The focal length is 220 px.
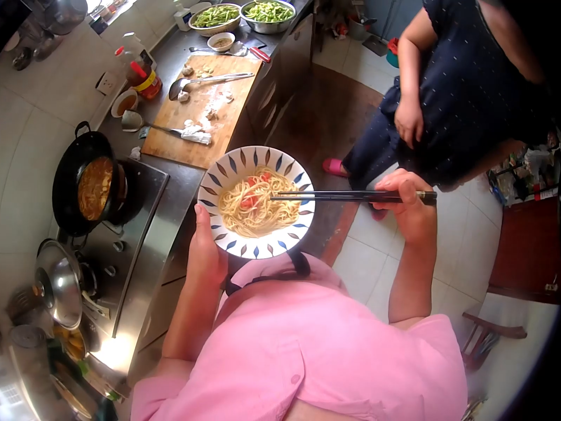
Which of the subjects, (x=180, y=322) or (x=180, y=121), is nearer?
(x=180, y=322)

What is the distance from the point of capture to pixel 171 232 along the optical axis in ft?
2.081

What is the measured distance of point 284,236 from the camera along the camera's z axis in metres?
0.339

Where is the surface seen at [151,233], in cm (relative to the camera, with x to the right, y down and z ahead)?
(-43.0, 7.9, 62.9)

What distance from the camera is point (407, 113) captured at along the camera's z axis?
482 millimetres

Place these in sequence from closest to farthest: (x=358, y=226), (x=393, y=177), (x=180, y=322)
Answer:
(x=393, y=177) < (x=180, y=322) < (x=358, y=226)

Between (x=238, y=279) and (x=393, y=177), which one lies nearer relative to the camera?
(x=393, y=177)

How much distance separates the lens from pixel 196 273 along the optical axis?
282mm

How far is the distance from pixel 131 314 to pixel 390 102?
1.161 m

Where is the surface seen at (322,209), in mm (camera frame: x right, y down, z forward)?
(293, -5, 1494)

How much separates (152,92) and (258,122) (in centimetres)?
56.2

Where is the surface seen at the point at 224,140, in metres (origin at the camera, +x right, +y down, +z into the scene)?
(-0.174, -0.225, 0.647)

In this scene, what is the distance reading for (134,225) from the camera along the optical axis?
61.7cm

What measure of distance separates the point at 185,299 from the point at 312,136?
1.434 metres

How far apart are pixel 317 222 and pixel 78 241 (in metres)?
1.379

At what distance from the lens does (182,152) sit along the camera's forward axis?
2.097 feet

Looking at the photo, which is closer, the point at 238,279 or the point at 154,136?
the point at 238,279

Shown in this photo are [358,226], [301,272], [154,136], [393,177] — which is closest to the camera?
[393,177]

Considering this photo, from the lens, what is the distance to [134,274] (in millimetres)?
605

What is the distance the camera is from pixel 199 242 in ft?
0.927

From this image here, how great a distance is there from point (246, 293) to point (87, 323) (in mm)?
829

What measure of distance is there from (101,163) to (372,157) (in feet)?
3.581

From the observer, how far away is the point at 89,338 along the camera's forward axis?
53.3cm
